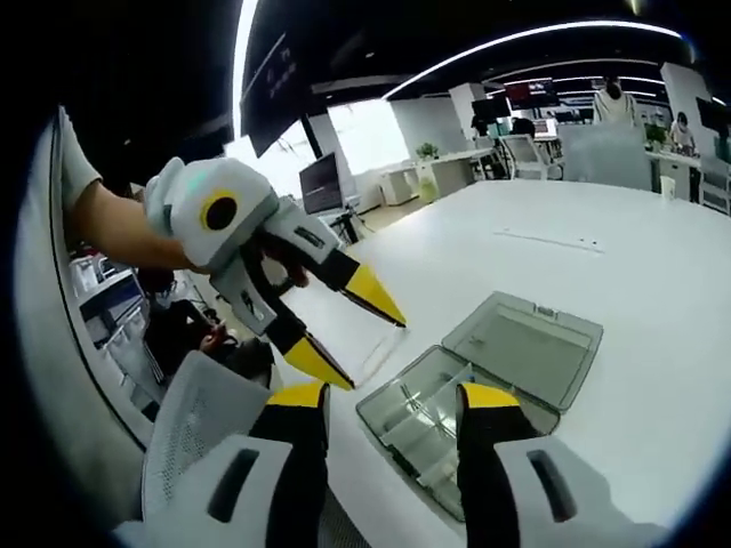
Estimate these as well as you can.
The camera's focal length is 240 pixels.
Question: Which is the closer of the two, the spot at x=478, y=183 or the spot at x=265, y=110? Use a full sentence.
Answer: Comparing the spot at x=478, y=183 and the spot at x=265, y=110, the smaller distance from the camera belongs to the spot at x=265, y=110.

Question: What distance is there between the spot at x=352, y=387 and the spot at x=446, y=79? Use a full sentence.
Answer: distance from the spot at x=352, y=387 to the spot at x=446, y=79 is roughly 614.0 cm

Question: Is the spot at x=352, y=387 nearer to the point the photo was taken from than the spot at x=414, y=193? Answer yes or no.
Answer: Yes.

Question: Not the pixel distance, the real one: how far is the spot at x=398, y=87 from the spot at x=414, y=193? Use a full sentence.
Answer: The segment joining the spot at x=398, y=87 and the spot at x=414, y=193 has a length of 247.2 cm.

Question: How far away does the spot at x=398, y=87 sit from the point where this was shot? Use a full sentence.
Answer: The z-distance from the camera to the spot at x=398, y=87 is 394.5 cm.

